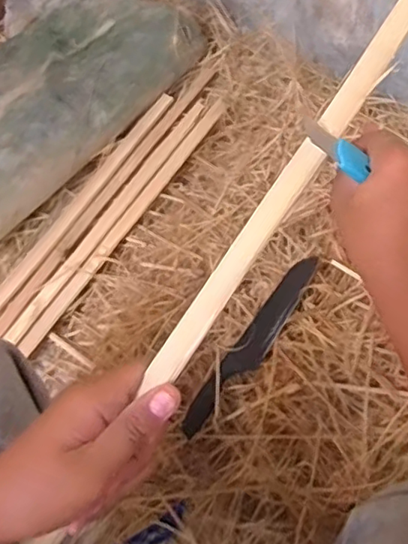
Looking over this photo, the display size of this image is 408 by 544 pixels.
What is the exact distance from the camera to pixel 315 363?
0.796m

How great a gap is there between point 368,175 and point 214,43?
86.0cm

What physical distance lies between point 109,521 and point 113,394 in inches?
21.35

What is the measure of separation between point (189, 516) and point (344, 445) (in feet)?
0.749

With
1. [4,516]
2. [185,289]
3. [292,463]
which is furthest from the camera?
[185,289]

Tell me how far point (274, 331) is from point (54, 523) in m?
0.489

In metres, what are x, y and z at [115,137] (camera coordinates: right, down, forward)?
(-0.163, -0.254, 1.047)

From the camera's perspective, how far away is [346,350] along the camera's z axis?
30.79 inches

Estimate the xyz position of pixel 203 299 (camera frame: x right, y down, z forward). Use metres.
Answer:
(0.001, 0.015, 0.370)

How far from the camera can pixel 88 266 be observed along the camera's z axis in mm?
947

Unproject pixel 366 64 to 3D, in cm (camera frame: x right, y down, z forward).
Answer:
(10.6, -13.5, 34.6)

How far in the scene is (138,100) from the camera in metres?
1.049

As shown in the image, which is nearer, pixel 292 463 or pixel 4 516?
pixel 4 516

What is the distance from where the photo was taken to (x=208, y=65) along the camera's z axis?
110.4cm

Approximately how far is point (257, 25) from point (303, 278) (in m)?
0.559

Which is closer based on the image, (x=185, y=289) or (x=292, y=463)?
(x=292, y=463)

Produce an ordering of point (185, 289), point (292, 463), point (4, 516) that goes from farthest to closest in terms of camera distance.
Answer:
1. point (185, 289)
2. point (292, 463)
3. point (4, 516)

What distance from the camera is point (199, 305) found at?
0.371 meters

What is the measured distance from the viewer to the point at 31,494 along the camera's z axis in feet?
1.148

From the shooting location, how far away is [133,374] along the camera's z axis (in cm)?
37.8

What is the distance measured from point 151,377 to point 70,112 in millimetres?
722

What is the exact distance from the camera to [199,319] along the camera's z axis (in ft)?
1.206
